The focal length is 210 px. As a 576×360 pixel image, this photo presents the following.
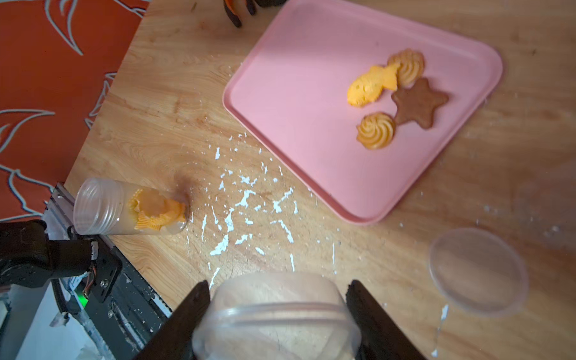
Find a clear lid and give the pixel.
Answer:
(275, 318)

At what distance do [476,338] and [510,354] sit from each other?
20 millimetres

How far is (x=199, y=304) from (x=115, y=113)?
63.6 centimetres

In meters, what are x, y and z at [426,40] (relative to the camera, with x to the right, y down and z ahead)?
(0.160, -0.151, 0.248)

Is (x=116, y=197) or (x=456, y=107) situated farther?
(x=116, y=197)

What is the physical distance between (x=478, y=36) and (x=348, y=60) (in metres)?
0.13

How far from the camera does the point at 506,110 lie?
0.21 m

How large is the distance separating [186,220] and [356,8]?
393mm

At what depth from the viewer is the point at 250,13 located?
0.39 m

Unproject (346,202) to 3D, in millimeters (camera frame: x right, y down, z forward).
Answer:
(66, 23, 250)

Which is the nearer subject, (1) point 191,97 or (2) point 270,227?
(2) point 270,227

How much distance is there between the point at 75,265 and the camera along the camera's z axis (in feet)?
1.26

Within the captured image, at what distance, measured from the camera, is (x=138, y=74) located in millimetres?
519

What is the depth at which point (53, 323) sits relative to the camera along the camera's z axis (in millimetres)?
408

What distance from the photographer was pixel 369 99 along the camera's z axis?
0.826 feet

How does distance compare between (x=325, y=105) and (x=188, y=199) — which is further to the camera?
(x=188, y=199)

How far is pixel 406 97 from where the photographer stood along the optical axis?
0.756 ft

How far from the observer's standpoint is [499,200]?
19.9 centimetres
